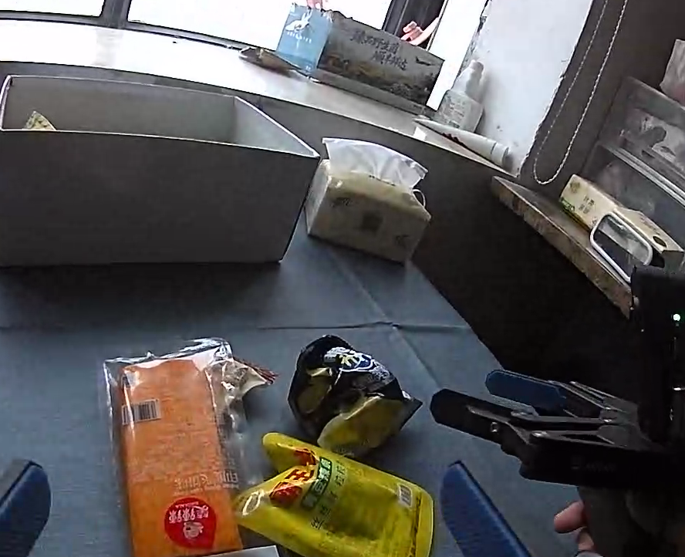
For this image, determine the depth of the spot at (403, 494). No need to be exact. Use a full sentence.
The distance between the camera and the spot at (403, 494) comes out to 28 cm.
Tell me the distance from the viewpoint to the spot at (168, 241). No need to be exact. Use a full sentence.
The estimated depth of the spot at (168, 241) from the camera is 40 cm.
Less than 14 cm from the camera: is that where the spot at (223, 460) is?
No.
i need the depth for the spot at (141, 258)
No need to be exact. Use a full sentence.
The depth of the spot at (141, 258) is 40 cm.
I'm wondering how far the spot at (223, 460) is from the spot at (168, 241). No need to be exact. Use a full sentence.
The straight-line distance between the spot at (168, 241) and the spot at (223, 460) is 24 cm.
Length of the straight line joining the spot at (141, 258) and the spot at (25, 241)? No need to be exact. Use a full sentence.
The distance separating the spot at (141, 258) and the spot at (25, 241) is roughly 11 cm.
